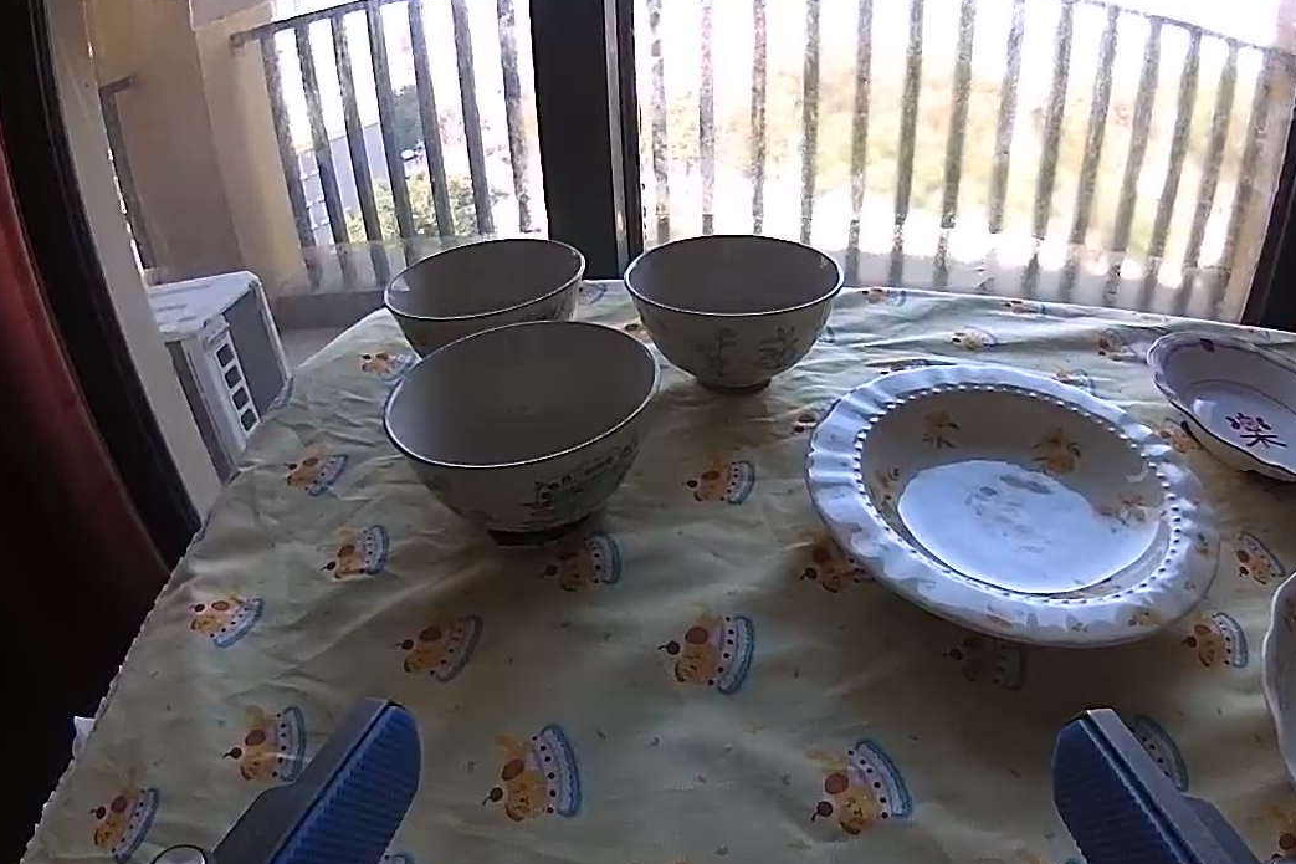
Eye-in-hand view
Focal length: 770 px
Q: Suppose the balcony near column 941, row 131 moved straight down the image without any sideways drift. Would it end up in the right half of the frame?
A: yes
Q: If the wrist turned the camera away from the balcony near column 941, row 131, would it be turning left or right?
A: left
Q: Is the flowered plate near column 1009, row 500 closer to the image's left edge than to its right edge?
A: no
